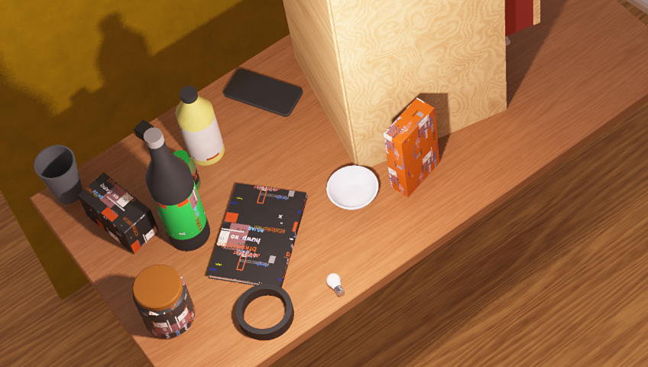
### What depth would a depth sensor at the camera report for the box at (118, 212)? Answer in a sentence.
The z-distance from the camera to the box at (118, 212) is 2.51 m.

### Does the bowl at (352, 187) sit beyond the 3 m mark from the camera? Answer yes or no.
no

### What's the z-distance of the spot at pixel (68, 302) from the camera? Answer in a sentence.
By my estimate, the spot at pixel (68, 302) is 3.45 m from the camera.

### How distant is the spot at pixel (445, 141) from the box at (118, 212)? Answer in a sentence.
In the real scene, the box at (118, 212) and the spot at pixel (445, 141) are separated by 0.60 m, point to point.

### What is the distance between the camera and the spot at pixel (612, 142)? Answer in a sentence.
Measured from the camera, the spot at pixel (612, 142) is 3.52 m away.

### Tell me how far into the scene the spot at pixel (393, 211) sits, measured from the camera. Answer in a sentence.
From the lens, the spot at pixel (393, 211) is about 2.54 m away.

